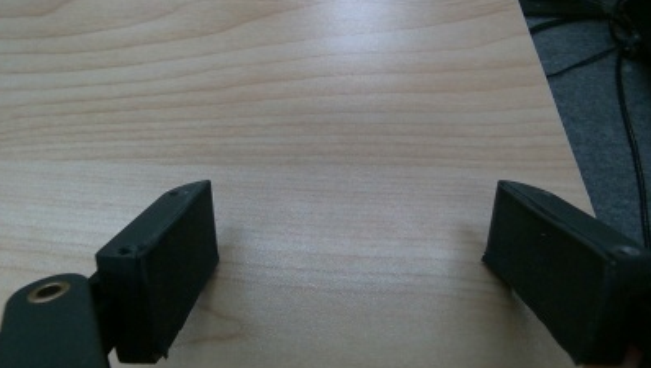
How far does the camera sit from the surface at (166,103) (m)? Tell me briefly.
The surface at (166,103) is at a depth of 0.129m.
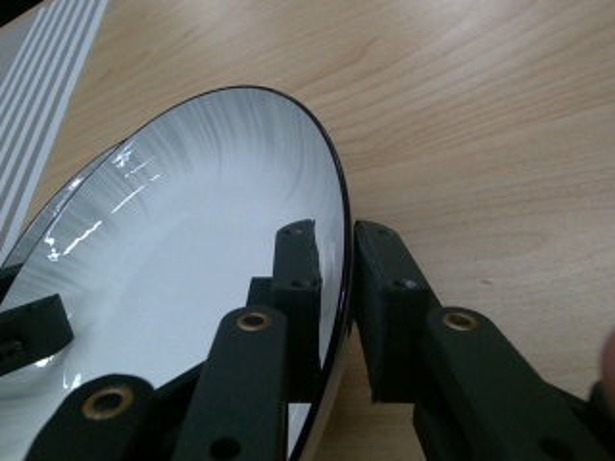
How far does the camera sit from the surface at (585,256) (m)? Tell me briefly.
The surface at (585,256) is at a depth of 0.134m.
